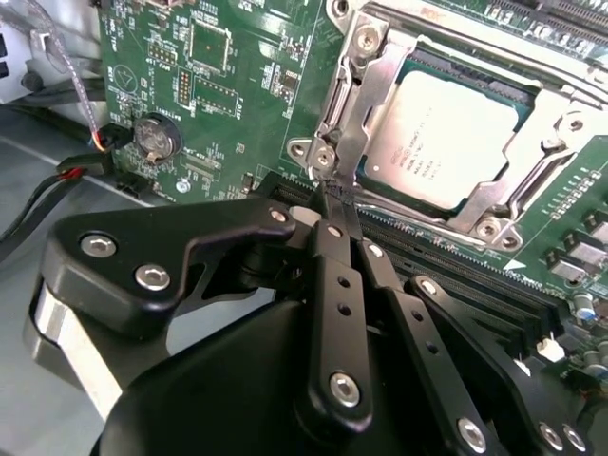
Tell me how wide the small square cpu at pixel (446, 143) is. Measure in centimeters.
Approx. 4.4 cm.
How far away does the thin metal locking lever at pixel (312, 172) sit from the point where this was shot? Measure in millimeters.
Approx. 165 mm.
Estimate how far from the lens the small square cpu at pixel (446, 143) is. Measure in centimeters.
Approx. 12.8 cm.
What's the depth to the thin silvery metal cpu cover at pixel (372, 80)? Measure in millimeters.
Approx. 125 mm.
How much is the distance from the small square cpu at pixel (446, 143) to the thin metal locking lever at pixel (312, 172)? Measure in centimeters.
Approx. 5.9 cm.
